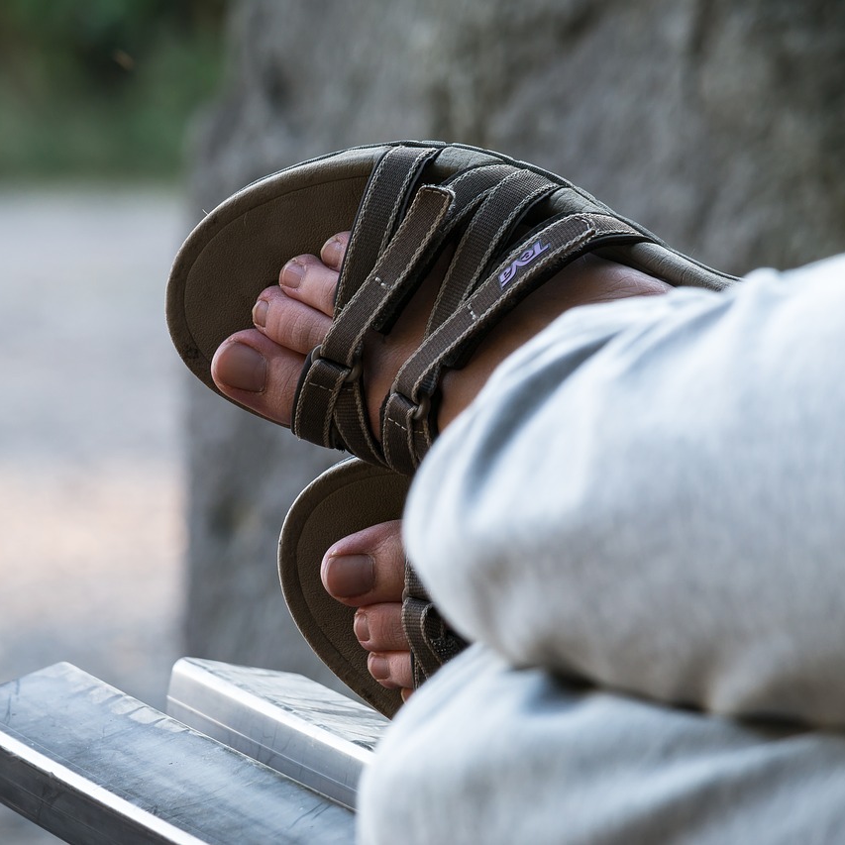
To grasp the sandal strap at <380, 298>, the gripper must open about 2 cm.
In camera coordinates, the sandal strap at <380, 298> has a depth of 61 cm.
